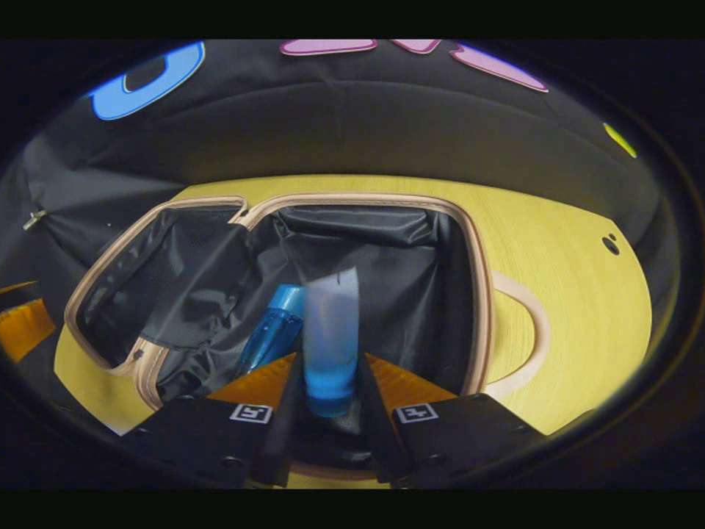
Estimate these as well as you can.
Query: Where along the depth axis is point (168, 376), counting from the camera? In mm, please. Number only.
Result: 123
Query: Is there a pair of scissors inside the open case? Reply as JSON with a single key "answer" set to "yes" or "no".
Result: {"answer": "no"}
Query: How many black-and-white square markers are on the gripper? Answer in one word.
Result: Two
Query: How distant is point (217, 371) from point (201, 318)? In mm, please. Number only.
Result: 62
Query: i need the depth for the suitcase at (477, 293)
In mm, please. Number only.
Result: 141
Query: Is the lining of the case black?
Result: Yes, the case has a black lining.
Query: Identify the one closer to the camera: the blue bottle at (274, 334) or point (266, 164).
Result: blue bottle at (274, 334)
